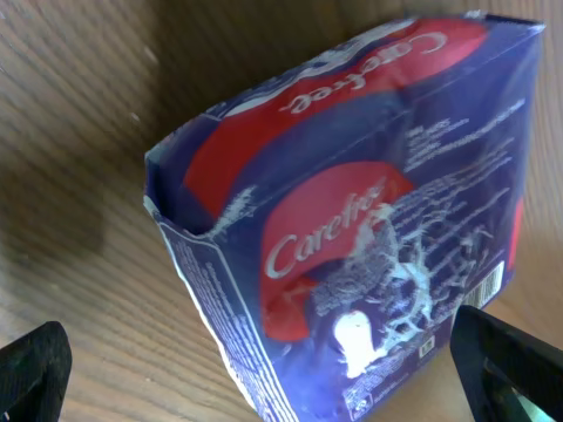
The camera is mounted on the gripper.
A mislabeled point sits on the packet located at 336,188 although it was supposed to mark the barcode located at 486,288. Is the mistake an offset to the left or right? left
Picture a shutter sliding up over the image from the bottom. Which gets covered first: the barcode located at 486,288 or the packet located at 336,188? the barcode
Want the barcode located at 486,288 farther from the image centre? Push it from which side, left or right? left
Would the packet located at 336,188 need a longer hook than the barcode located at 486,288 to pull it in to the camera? no
